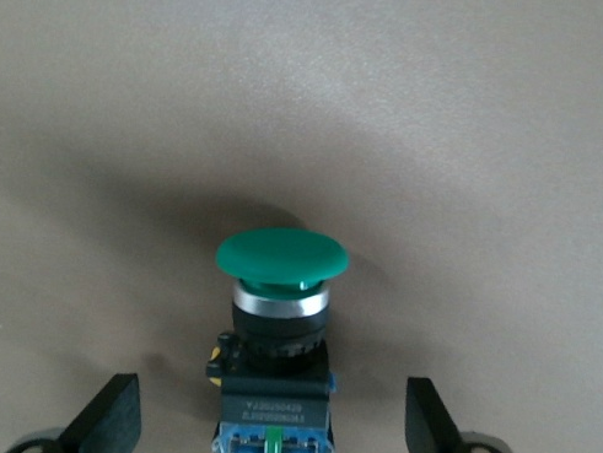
Estimate the camera's range to pixel (5, 442). -> It's about 172 millimetres away.
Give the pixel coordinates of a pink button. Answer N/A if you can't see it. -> N/A
